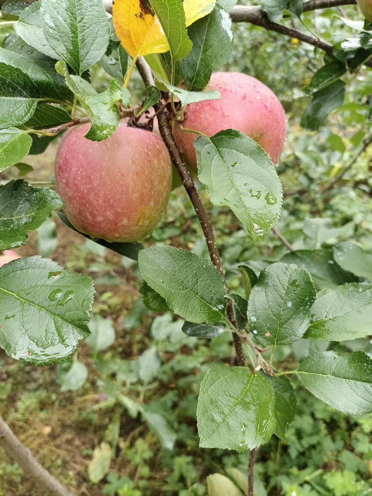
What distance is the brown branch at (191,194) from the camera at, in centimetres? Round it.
around 34 centimetres
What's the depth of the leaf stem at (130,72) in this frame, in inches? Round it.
around 13 inches
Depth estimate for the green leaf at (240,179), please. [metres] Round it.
around 0.30 metres
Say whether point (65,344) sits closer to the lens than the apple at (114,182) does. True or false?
true
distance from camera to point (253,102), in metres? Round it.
around 0.36 metres
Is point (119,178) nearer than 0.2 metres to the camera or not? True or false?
false
